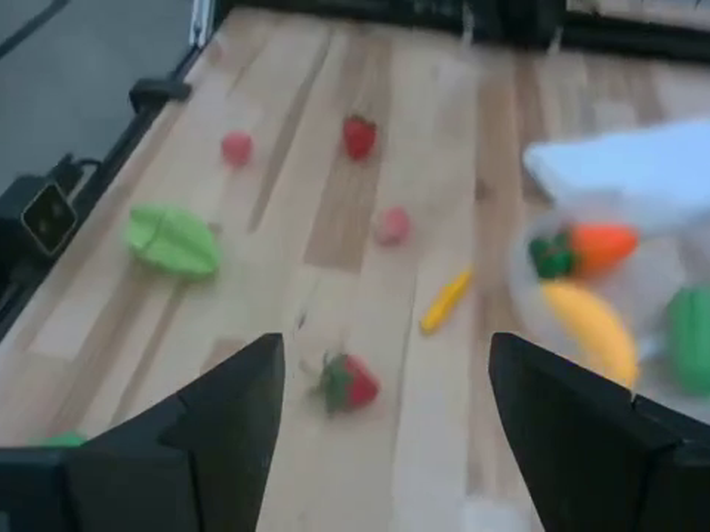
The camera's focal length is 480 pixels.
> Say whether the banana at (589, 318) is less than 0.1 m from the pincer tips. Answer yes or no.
No
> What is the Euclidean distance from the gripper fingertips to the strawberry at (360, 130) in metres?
0.361 m
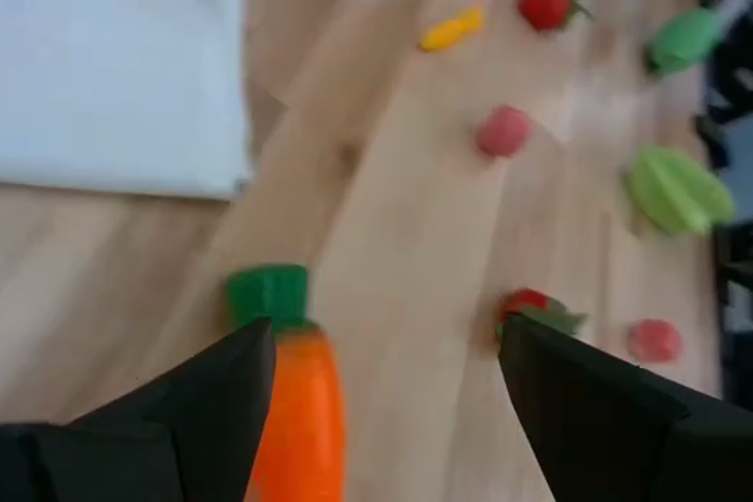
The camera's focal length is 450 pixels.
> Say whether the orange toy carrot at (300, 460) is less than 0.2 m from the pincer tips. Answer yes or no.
Yes
